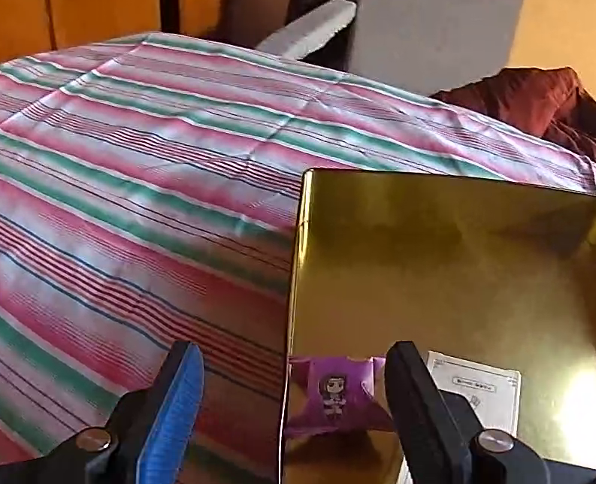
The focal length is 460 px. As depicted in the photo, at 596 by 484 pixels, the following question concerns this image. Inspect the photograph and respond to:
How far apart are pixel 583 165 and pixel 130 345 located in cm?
51.4

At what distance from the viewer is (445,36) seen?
945mm

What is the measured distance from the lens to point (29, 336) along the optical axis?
0.272 meters

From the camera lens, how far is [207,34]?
1279 mm

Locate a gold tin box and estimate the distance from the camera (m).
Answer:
[461,260], 0.351 m

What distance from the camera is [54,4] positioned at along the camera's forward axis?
2.450 feet

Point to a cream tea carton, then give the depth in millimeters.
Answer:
(492, 400), 197 millimeters

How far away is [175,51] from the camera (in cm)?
64.6

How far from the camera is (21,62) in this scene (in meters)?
0.616

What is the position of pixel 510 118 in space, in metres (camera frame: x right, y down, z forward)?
(0.306, -0.176, 0.598)

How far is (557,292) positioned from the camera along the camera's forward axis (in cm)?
32.9

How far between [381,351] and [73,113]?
1.487ft

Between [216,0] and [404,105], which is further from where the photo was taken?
[216,0]

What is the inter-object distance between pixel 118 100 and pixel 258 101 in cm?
17.9

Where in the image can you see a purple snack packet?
(337,391)

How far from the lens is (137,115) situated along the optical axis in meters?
0.500

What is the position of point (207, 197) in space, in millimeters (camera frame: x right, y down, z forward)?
(-78, -39, 395)

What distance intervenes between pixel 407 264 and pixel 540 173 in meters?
0.228

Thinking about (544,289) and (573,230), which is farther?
(573,230)

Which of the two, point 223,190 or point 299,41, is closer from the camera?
point 223,190
